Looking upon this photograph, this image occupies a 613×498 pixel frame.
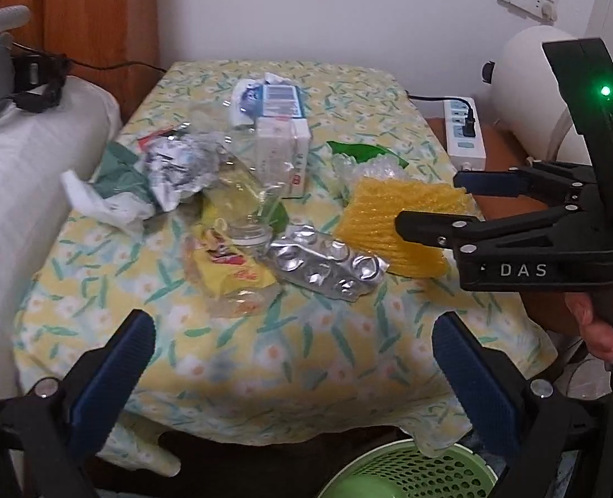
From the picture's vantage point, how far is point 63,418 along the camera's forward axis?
5.8 cm

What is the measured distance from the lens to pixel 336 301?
23.1cm

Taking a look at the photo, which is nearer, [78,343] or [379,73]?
[78,343]

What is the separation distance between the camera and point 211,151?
0.244 metres

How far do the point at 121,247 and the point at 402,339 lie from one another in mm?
212

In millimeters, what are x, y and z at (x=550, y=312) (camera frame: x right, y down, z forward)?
(295, 82, 334)

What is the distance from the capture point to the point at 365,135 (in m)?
0.384

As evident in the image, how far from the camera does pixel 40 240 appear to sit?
221 millimetres

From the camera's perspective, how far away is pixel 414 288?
0.245m

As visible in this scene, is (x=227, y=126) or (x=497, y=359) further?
(x=227, y=126)

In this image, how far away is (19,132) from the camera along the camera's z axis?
0.236 meters

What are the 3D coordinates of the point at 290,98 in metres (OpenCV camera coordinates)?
(-0.014, -0.136, 0.289)

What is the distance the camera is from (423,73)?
582mm

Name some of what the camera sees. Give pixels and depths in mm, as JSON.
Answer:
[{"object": "yellow floral cloth", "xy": [276, 362], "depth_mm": 198}, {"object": "silver blister pack", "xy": [326, 264], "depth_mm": 204}, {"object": "yellow wrapper", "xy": [231, 273], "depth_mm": 198}]

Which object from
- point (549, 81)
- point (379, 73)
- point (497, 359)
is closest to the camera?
point (497, 359)

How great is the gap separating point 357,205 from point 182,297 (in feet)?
0.415

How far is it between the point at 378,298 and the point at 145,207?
0.178 metres

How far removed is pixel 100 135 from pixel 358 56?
0.460 meters
